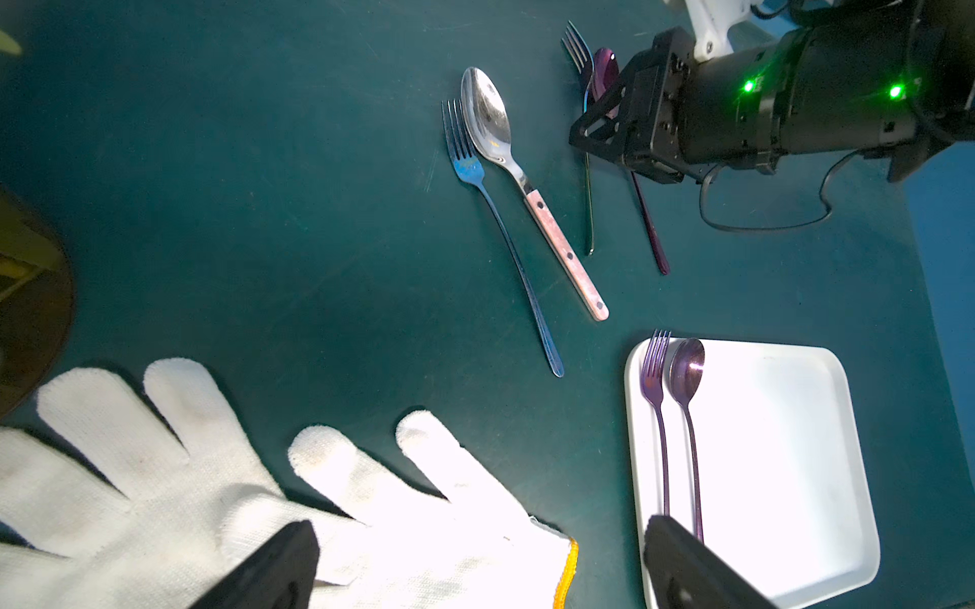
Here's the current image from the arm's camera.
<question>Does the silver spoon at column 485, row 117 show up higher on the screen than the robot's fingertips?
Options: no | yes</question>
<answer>yes</answer>
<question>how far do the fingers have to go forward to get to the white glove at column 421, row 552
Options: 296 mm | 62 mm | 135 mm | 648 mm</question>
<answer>62 mm</answer>
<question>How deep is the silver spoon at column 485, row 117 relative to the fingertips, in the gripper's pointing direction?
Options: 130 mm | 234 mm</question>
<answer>234 mm</answer>
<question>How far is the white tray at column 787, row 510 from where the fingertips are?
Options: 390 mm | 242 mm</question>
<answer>390 mm</answer>
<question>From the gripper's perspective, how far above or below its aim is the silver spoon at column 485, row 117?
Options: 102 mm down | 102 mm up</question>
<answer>102 mm up</answer>
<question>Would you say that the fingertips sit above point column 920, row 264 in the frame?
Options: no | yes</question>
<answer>no</answer>
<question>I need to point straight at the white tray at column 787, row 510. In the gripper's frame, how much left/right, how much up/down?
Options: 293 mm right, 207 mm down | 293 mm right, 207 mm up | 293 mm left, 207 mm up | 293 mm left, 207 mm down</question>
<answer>293 mm right, 207 mm down</answer>
